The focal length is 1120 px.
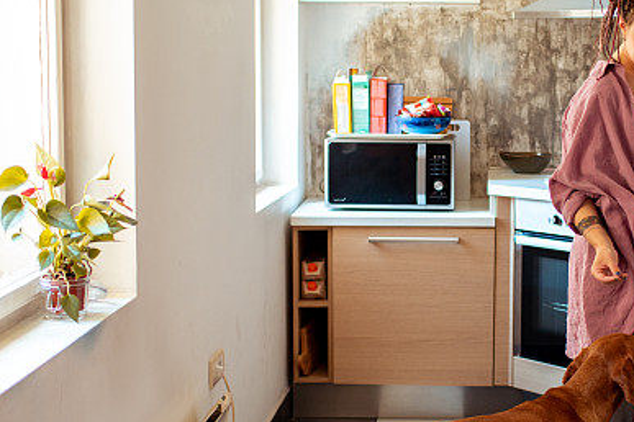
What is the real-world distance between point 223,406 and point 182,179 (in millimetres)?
613

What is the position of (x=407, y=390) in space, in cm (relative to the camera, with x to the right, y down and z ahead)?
(32, 63, 394)

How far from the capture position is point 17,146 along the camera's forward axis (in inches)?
83.7

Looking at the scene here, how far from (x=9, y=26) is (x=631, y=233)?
143cm

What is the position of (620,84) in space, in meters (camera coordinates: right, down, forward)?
(0.72, -0.30, 2.58)

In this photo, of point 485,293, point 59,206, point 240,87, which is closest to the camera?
point 59,206

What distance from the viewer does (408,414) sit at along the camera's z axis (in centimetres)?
395

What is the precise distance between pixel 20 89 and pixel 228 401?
1154 millimetres

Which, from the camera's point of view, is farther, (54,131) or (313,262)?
(313,262)

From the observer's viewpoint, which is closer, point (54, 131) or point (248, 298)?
point (54, 131)

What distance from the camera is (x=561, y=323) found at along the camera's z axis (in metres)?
3.66

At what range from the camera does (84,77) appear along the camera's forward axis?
2.27 m

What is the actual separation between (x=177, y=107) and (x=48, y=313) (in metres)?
0.68

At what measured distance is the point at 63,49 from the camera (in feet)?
7.46

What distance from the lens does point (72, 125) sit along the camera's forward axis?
7.50ft

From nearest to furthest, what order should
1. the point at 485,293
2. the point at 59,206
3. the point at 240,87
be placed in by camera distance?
the point at 59,206
the point at 240,87
the point at 485,293

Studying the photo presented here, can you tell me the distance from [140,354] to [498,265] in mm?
1779

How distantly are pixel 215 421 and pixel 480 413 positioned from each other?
1415 mm

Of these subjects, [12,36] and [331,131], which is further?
[331,131]

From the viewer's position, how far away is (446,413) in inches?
155

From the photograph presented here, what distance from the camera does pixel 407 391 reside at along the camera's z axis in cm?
394

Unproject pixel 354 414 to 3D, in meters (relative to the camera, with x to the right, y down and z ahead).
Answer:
(0.14, 0.72, 3.99)

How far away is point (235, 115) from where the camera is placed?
3.19m
